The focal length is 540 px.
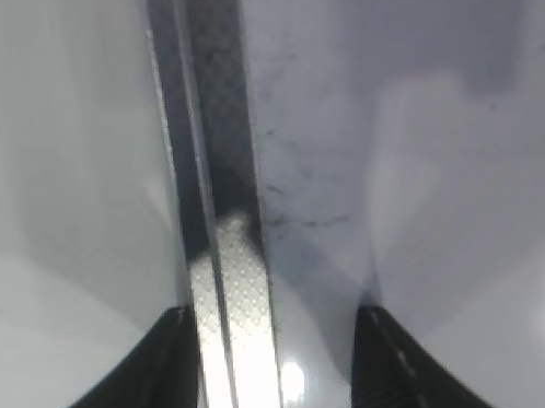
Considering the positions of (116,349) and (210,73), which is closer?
(210,73)

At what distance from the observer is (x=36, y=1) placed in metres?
0.097

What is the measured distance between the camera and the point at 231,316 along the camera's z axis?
119mm

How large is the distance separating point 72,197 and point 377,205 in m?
0.064

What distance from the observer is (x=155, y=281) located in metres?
0.120

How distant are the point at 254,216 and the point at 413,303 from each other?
0.155 feet

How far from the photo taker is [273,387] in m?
0.129

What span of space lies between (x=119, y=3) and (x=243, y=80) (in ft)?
0.085

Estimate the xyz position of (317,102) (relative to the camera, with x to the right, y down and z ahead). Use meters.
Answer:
(0.009, -0.020, 0.106)

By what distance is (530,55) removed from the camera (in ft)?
0.372

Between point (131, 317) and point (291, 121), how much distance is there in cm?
5.8

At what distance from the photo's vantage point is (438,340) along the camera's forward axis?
13.4cm

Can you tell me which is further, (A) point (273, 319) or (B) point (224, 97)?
(A) point (273, 319)

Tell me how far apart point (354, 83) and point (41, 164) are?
0.064 metres

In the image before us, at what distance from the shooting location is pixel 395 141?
0.371 ft

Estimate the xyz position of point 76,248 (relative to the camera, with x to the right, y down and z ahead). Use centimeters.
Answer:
(-4.2, 1.0, 11.5)

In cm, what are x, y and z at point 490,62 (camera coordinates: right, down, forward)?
(4.5, -2.9, 11.2)

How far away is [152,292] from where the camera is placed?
0.121 m

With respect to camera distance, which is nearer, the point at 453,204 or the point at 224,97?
the point at 224,97

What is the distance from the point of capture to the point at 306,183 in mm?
111
